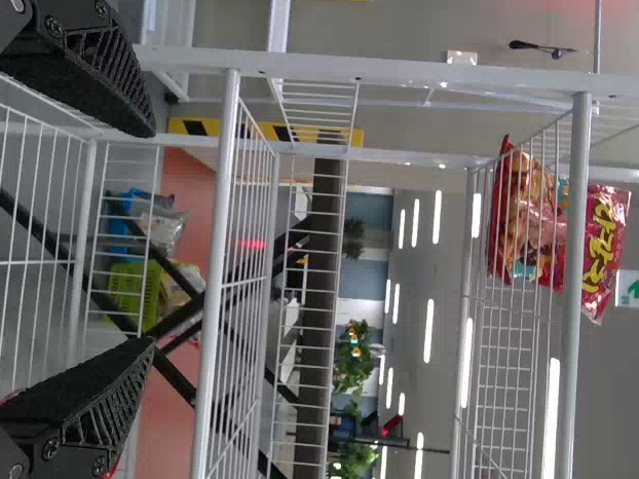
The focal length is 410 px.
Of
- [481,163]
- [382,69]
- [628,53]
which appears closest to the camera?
[382,69]

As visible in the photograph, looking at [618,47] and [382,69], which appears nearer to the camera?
[382,69]

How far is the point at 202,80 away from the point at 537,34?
1325 mm

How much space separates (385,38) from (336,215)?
1298mm

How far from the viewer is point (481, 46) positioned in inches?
61.37

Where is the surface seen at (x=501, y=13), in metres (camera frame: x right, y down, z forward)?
(0.714, -0.885, 1.565)

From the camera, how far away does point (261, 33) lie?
161.7cm

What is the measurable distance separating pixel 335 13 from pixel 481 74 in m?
1.517

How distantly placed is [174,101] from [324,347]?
56.13 inches

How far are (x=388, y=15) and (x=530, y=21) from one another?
54.8cm

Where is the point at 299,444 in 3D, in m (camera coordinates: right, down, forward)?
(-0.027, 0.281, 0.552)

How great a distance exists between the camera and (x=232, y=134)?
0.312 m

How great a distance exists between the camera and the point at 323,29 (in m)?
1.602

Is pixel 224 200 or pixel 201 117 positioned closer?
pixel 224 200

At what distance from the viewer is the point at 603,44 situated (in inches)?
59.78

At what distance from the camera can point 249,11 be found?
1.628 meters

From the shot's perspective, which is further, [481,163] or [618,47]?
[618,47]

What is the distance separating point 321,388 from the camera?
0.551 m

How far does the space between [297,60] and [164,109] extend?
58.60 inches

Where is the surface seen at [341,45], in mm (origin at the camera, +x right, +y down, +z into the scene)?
(88, -770, 1590)

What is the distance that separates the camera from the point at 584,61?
1518mm

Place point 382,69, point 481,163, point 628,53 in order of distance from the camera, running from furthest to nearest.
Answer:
point 628,53 > point 481,163 > point 382,69

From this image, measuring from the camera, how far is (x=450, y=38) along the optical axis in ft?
5.137
